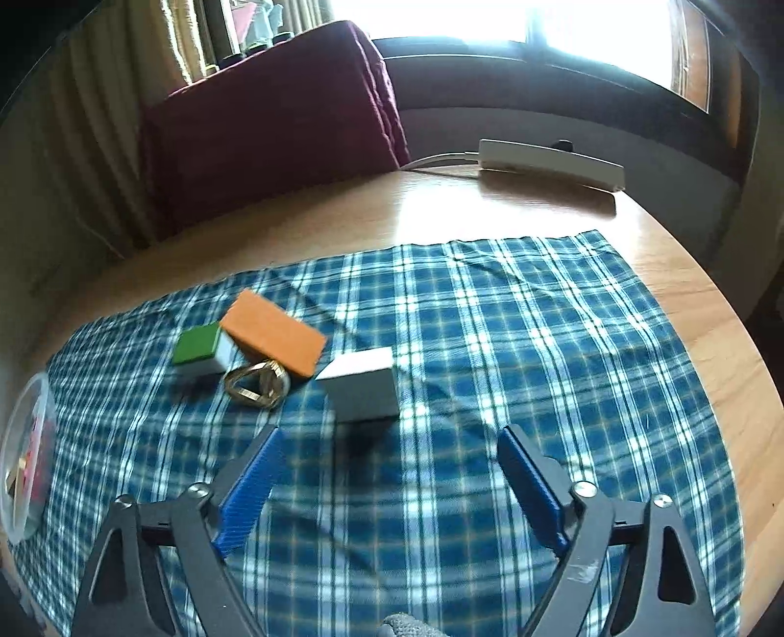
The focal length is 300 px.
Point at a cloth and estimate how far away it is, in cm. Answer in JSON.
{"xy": [539, 343], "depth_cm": 15.7}
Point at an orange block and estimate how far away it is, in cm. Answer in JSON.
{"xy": [272, 333], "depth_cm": 15.8}
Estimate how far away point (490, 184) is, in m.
0.299
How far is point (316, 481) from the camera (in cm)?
12.7
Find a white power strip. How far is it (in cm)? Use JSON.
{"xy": [551, 164], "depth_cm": 27.0}
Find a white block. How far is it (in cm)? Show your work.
Pixel: (363, 385)
Opposite edges: (323, 390), (397, 382)
Apparent span = sqrt((397 - 323)**2 + (390 - 382)**2) = 74 px
Physical span ~ 3.0 cm
Depth = focal length * physical span / apparent span = 300 * 3.0 / 74 = 12.2 cm
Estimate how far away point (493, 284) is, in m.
0.192
